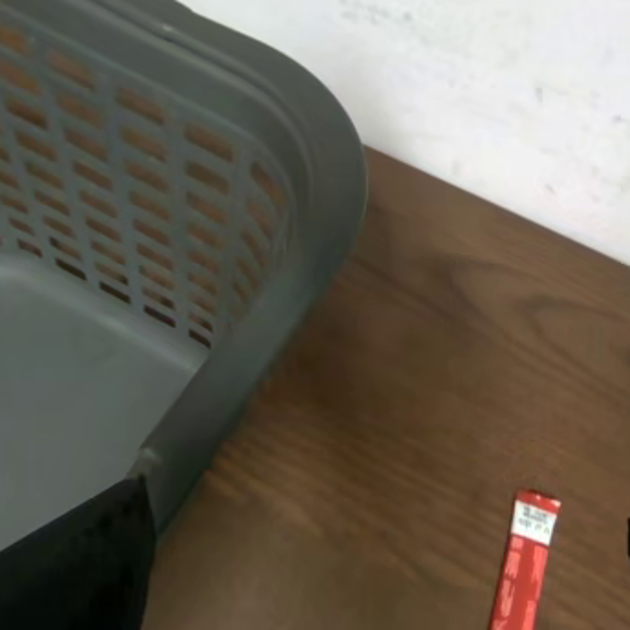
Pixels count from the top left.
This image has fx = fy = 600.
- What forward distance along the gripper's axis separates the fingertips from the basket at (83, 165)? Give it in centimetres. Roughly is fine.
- 25 cm
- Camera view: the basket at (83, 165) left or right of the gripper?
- left
